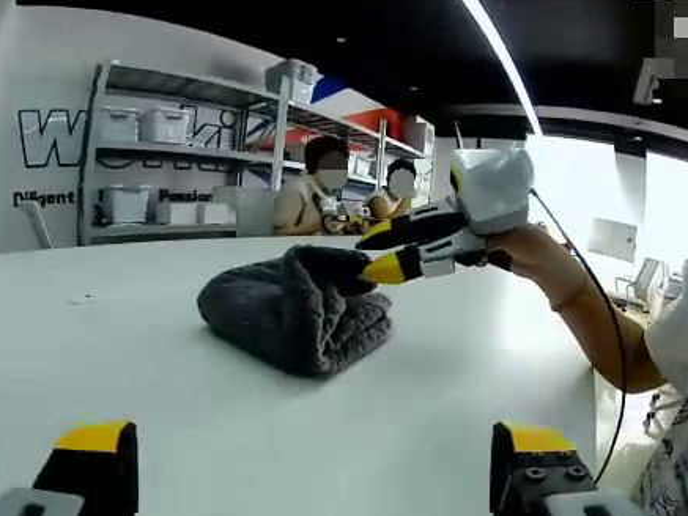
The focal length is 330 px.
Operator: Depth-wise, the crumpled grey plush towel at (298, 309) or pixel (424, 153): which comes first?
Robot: The crumpled grey plush towel at (298, 309)
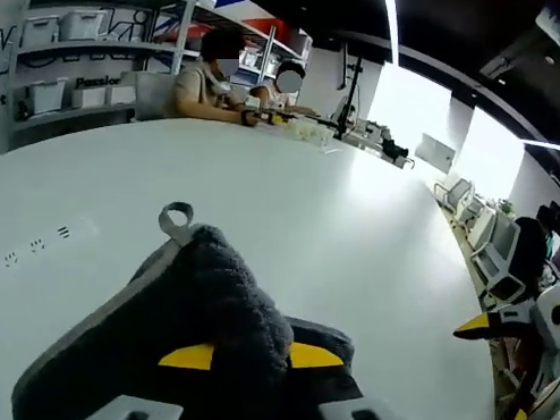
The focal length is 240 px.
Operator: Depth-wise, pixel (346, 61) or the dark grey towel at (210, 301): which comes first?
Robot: The dark grey towel at (210, 301)
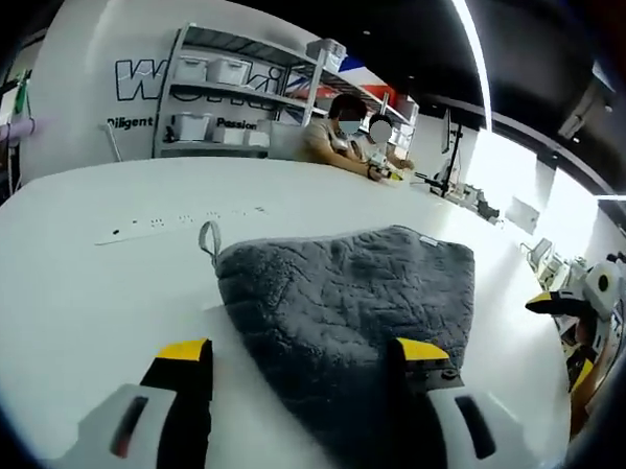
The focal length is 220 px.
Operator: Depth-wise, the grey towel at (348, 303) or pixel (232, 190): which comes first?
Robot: The grey towel at (348, 303)
